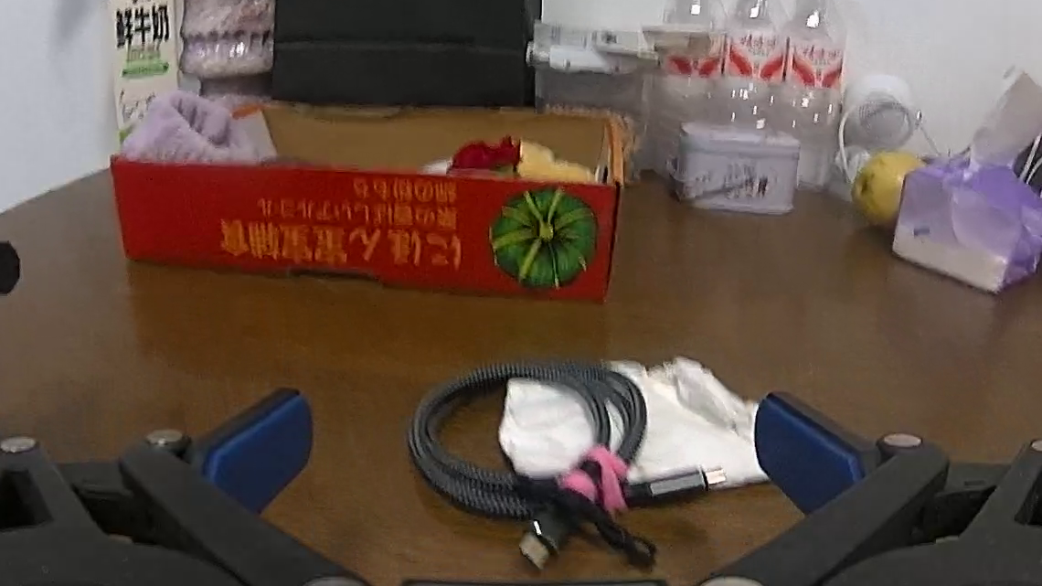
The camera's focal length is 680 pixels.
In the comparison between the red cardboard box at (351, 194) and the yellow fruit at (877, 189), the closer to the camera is the red cardboard box.
